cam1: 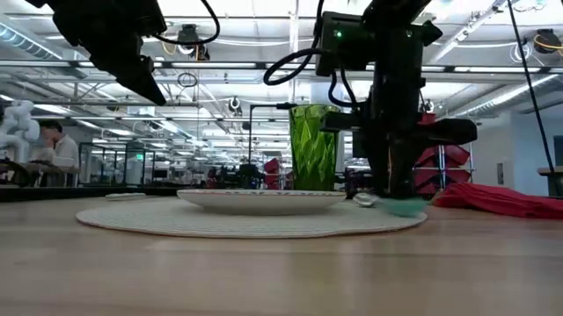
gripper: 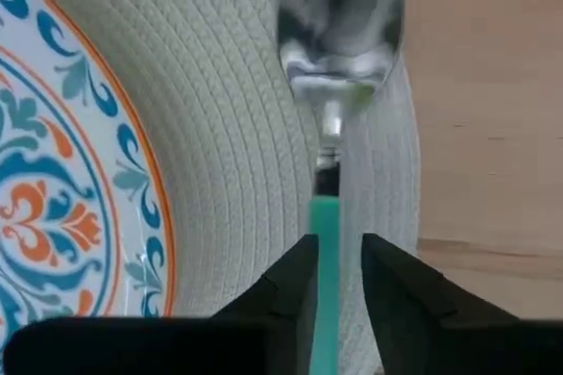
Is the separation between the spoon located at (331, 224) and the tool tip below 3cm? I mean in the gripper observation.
Yes.

